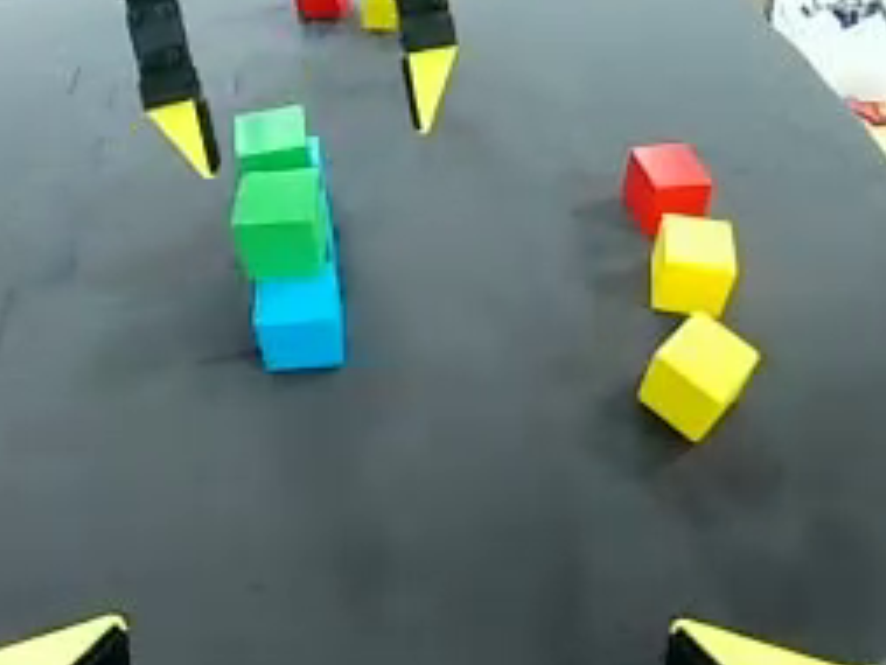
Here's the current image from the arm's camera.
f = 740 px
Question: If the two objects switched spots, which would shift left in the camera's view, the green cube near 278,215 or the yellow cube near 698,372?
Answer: the yellow cube

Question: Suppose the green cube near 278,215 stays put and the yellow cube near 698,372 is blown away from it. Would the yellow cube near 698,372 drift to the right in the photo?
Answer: yes

